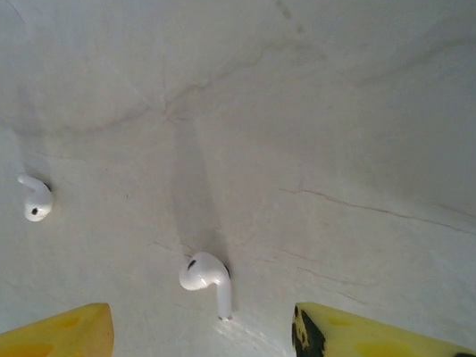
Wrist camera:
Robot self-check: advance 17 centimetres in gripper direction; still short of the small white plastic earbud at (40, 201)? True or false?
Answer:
false
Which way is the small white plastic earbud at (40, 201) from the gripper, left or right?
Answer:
left
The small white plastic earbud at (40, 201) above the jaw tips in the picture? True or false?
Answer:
true
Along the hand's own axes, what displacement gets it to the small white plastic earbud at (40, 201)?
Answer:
9.3 centimetres to the left, 2.4 centimetres down, 11.2 centimetres forward
